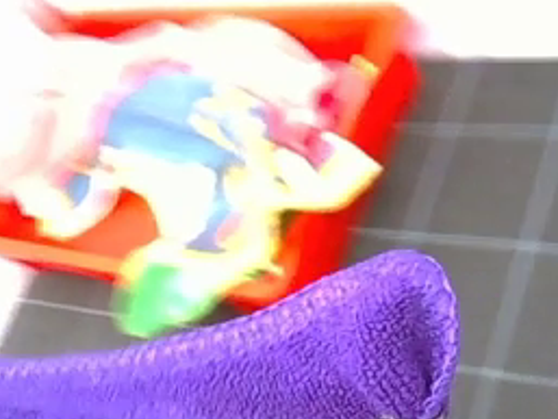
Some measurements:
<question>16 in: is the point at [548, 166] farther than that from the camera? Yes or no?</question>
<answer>yes</answer>
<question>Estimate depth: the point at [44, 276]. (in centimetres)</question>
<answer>92.7 cm</answer>
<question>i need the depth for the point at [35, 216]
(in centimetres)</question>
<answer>94.9 cm</answer>
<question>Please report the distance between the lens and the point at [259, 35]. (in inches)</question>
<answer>32.7 in</answer>
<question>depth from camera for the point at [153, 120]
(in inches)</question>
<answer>33.5 in</answer>
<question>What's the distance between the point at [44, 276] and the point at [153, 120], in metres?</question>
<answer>0.210 m</answer>
